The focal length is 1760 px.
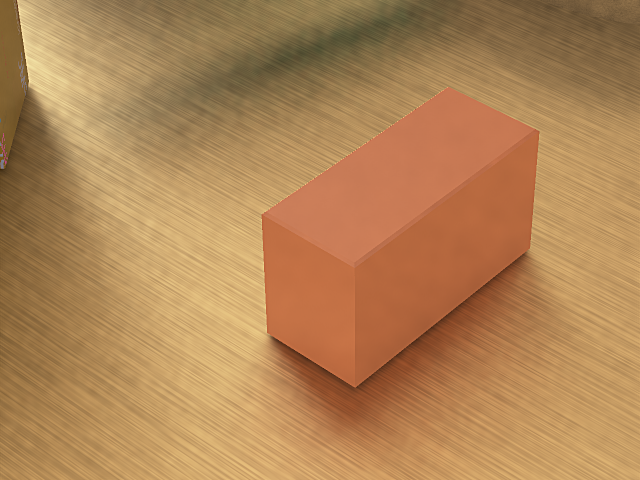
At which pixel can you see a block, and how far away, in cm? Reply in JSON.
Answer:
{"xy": [398, 233], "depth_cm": 54.0}

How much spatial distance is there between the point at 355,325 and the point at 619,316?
0.098m

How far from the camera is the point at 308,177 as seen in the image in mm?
647

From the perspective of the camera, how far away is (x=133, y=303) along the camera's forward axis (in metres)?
0.595

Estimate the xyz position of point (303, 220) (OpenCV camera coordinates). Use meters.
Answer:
(-0.005, -0.006, 0.544)

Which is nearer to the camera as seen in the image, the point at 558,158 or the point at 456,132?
the point at 456,132

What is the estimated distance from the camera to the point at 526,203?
0.595 meters

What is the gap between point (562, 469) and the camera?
534 millimetres

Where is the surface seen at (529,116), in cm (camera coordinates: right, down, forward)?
(8.0, -4.7, 67.4)

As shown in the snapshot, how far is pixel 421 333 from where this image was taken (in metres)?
0.579

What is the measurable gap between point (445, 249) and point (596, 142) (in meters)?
0.120

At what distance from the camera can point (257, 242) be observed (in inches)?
24.35

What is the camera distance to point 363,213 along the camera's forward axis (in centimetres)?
54.7

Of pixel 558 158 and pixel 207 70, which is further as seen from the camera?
pixel 207 70

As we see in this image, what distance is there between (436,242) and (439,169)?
0.024 m

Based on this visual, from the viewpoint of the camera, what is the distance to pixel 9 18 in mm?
658

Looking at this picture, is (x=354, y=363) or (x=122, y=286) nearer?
(x=354, y=363)

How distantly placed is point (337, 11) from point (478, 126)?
0.169 metres
